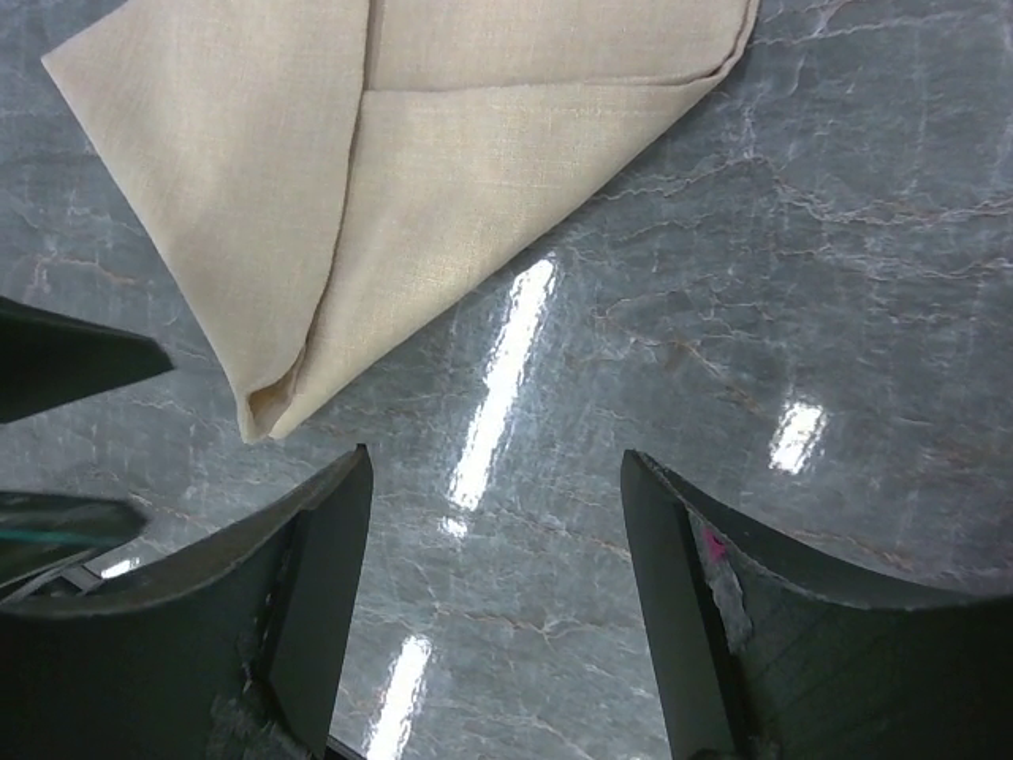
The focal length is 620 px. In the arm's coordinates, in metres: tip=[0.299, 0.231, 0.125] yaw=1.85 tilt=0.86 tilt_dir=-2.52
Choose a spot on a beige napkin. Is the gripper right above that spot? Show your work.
Beige napkin: pixel (333, 165)
Going straight down, the gripper lands at: (595, 413)
Error right in the image: about -0.118 m
Error up in the image: about 0.109 m
Image right, in the arm's axes = (cos(yaw), sin(yaw)) = (cos(1.85), sin(1.85)) = (-0.276, 0.961)
Image up, in the arm's axes = (-sin(yaw), cos(yaw)) = (-0.961, -0.276)
Move = error right * image right + error up * image up = -0.118 * (-0.276, 0.961) + 0.109 * (-0.961, -0.276) = (-0.072, -0.143) m
Goal = tip + move = (0.299, 0.231) + (-0.072, -0.143) = (0.227, 0.088) m
Length of the move = sqrt((-0.072)^2 + (-0.143)^2) = 0.160 m
Lined up (within 0.02 m)? 0.160 >= 0.02, so no
